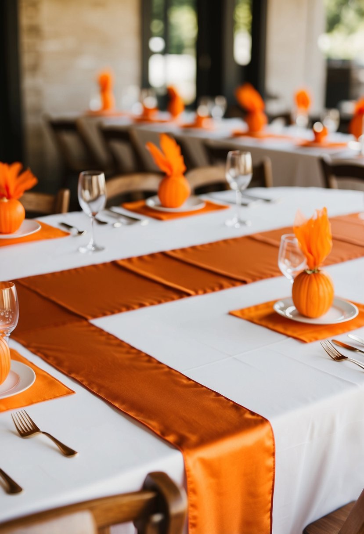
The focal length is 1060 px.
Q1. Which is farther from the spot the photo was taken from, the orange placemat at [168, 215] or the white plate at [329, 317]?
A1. The orange placemat is further away.

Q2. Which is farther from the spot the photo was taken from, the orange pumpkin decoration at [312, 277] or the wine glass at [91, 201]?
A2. The wine glass is further away.

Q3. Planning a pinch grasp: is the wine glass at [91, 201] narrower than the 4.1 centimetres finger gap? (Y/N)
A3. N

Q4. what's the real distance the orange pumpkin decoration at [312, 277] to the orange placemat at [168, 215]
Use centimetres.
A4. I'd say 97.9 centimetres.

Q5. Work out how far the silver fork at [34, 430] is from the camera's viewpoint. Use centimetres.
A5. Depth: 190.3 centimetres.

